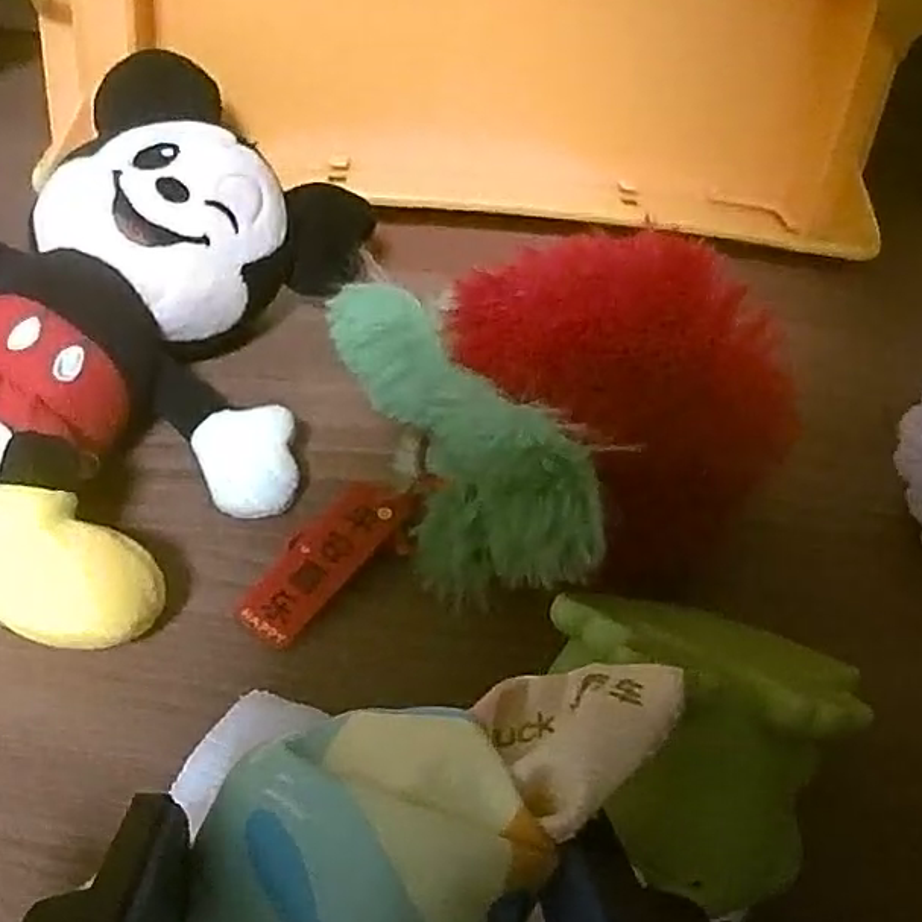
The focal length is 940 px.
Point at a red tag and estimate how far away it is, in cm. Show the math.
Location: (330, 565)
Opposite edges: (250, 633), (400, 488)
Apparent size = √((400 - 250)² + (633 - 488)²) = 209 px
True size ≈ 4.3 cm
Depth = focal length × true size / apparent size = 940 × 4.3 / 209 = 19.3 cm
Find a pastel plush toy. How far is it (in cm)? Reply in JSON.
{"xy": [357, 836], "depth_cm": 10.3}
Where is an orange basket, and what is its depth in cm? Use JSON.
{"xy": [465, 18], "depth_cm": 23.0}
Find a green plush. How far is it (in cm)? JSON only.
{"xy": [725, 760], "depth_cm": 12.7}
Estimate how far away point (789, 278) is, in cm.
28.1
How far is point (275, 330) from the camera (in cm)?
23.8
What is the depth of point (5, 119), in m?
0.340
